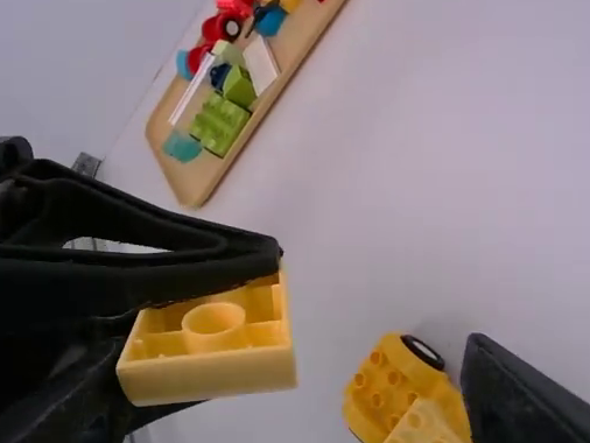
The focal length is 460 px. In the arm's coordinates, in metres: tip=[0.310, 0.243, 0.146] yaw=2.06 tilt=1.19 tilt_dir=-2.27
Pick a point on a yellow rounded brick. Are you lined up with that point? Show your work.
Yellow rounded brick: at (211, 377)
Where the gripper would land if lowered straight down: (297, 361)
Offset right in the image ≈ -0.005 m
Offset up in the image ≈ -0.005 m
Image right, in the arm's axes = (cos(yaw), sin(yaw)) = (cos(2.06), sin(2.06)) = (-0.470, 0.883)
Image up, in the arm's axes = (-sin(yaw), cos(yaw)) = (-0.883, -0.470)
Move = offset right × image right + offset up × image up = -0.005 × (-0.470, 0.883) + (-0.005) × (-0.883, -0.470) = (0.007, -0.002) m
Goal = tip + move = (0.310, 0.243) + (0.007, -0.002) = (0.317, 0.241) m
Length of the move = √(0.007² + (-0.002)²) = 0.007 m
Lined up (within 0.02 m)? 0.007 < 0.02, so yes
